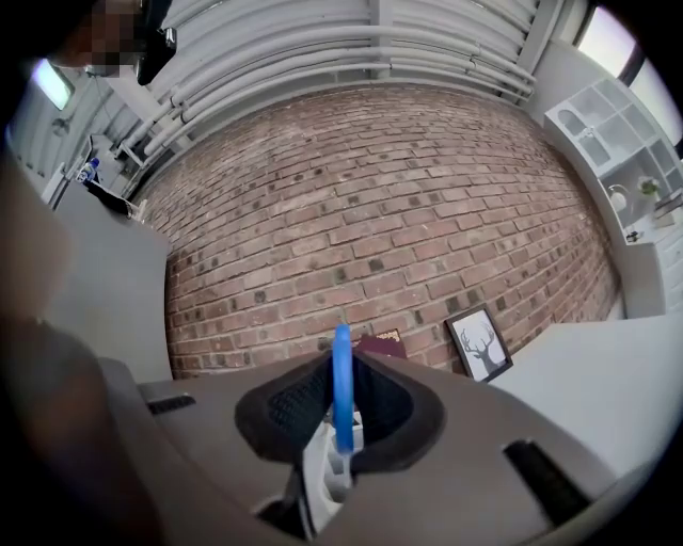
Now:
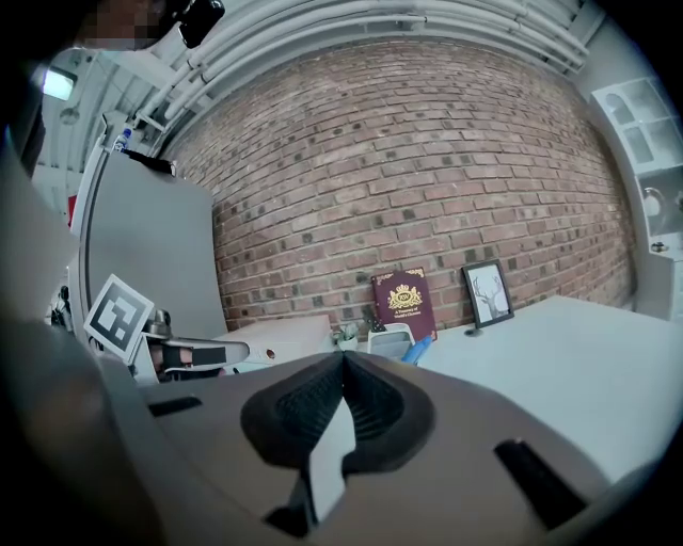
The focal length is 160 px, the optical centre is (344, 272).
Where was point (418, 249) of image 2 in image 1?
[391, 305]
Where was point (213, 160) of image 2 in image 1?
[179, 204]
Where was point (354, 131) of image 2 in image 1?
[315, 177]
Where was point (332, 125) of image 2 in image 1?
[293, 171]
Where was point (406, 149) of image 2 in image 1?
[369, 193]
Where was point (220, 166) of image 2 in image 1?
[183, 211]
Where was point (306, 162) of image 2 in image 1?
[264, 211]
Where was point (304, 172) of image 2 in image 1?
[261, 221]
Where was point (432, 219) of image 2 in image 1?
[404, 267]
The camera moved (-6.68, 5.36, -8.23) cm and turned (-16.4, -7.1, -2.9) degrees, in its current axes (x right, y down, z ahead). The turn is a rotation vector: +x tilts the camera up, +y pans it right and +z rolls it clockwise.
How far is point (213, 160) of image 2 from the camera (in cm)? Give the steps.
Same point in image 1: (179, 204)
Lens distortion: too large to triangulate
Estimated depth ≈ 69.7 cm
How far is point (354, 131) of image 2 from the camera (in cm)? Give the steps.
Same point in image 1: (315, 177)
Lens distortion: too large to triangulate
Estimated depth ≈ 52.9 cm
